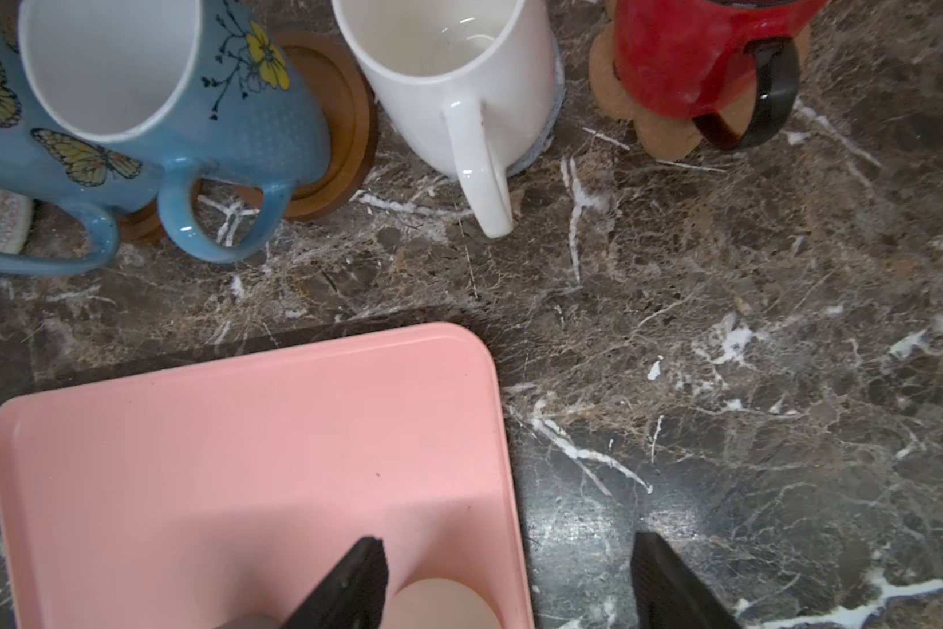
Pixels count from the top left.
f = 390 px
The red cup and the brown coaster at pixel (x=324, y=63), which one is more close to the robot fingers?
A) the red cup
B) the brown coaster
A) the red cup

